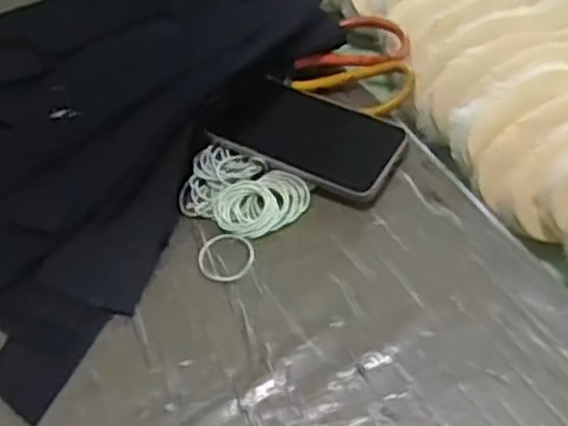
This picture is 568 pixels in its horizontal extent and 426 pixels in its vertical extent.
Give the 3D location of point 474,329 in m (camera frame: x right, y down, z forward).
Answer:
(0.124, 0.076, 0.486)

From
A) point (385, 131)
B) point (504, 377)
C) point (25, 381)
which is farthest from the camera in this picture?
point (385, 131)

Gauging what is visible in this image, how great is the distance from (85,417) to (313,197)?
225 millimetres

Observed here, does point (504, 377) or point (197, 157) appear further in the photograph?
point (197, 157)

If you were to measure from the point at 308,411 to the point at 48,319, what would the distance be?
20.3cm

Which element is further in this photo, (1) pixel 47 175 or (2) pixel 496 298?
(1) pixel 47 175

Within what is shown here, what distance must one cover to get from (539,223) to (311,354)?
7.71 inches

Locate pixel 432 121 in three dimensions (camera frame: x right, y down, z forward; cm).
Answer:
(12.3, -7.6, 62.0)

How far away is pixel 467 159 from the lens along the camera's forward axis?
57.4 centimetres

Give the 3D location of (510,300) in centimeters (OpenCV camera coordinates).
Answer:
(15.0, 5.8, 49.2)

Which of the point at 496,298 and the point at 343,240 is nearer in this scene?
the point at 496,298

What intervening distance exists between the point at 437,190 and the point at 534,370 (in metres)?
0.159

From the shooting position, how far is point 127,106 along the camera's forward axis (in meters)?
0.624

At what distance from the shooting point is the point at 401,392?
0.471 m

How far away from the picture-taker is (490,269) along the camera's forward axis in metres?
0.511

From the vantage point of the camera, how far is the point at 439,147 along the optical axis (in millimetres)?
619

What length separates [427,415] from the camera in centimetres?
45.7

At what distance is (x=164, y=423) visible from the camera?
19.03 inches

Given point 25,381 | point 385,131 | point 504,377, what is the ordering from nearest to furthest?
1. point 504,377
2. point 25,381
3. point 385,131

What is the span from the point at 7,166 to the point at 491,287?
38.6 cm

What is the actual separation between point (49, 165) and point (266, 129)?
0.569 feet

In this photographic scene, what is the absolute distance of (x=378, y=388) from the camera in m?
0.474

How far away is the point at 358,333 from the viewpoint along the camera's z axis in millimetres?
501
